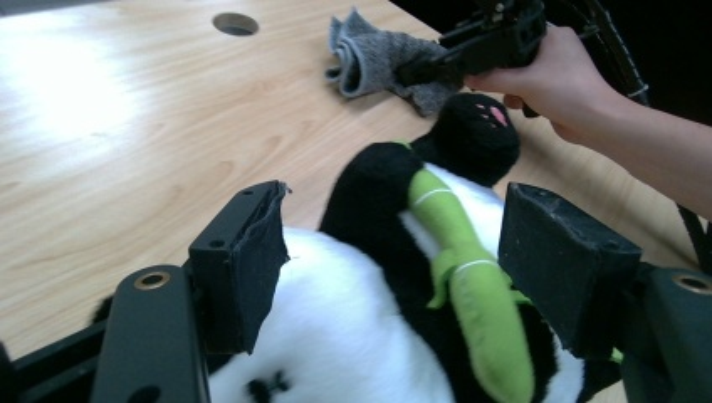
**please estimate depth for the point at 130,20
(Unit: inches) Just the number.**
14.0

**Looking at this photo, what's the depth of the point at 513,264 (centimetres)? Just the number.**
9.6

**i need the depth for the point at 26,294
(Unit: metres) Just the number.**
0.192

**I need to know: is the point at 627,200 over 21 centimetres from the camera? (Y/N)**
Y

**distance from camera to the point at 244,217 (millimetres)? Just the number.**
79

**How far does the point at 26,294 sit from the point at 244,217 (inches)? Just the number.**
7.6

